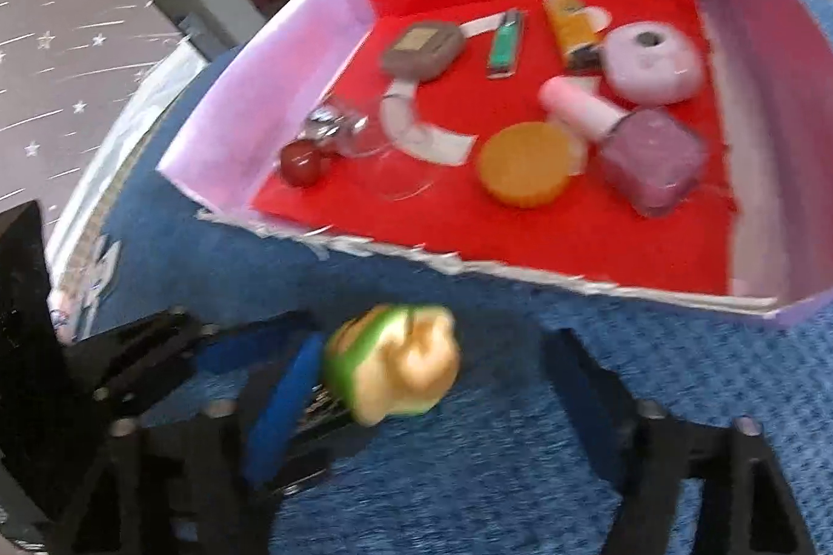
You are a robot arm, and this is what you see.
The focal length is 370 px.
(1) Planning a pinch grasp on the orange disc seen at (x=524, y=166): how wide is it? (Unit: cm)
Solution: 3.8 cm
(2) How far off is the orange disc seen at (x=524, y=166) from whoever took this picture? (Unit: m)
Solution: 0.139 m
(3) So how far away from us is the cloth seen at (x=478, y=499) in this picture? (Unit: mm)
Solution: 103 mm
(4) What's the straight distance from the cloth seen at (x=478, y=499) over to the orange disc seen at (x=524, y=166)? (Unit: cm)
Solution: 12.4 cm
